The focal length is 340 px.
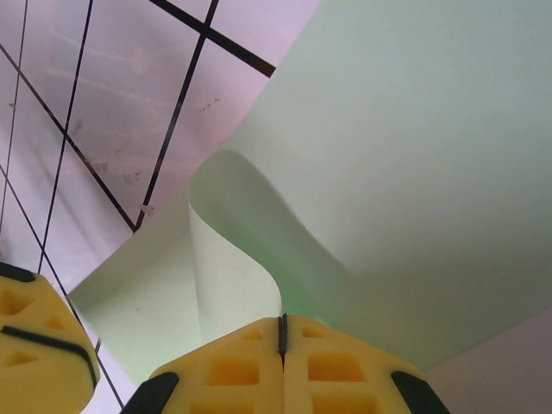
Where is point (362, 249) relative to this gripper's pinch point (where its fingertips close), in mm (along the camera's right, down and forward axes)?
(23, -23, 3)

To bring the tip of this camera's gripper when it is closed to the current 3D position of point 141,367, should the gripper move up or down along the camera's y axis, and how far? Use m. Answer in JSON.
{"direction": "down", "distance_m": 0.049}

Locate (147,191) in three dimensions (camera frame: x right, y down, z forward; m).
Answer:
(-0.061, -0.009, 0.163)

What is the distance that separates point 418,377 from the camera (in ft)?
0.202

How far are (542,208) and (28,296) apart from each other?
0.135 meters

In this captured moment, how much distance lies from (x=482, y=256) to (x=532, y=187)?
0.018m

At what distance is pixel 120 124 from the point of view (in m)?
0.174

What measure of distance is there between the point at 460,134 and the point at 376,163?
0.069 feet

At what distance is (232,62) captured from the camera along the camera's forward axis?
122mm

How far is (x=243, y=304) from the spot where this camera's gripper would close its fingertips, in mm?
24

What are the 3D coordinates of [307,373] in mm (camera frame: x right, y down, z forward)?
(6, 31, 64)

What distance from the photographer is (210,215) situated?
5.30 inches

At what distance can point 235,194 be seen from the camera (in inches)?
4.97

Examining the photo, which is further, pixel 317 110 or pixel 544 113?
pixel 317 110

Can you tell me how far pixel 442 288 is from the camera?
8.4 cm

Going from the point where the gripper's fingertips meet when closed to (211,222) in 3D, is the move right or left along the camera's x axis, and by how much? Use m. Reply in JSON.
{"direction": "left", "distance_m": 0.027}

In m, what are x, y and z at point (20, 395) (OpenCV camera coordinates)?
(-0.059, 0.042, 0.077)

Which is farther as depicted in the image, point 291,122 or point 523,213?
point 291,122

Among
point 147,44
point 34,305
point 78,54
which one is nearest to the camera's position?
point 34,305

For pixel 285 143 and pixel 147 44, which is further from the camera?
pixel 147 44

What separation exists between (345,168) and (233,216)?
4.9 centimetres

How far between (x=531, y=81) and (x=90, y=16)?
0.692 ft

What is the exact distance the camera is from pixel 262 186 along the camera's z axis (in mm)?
118

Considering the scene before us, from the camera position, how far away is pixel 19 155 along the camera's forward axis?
0.281m

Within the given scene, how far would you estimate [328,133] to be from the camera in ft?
0.330

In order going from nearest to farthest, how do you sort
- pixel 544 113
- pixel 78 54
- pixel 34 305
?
pixel 544 113 → pixel 34 305 → pixel 78 54
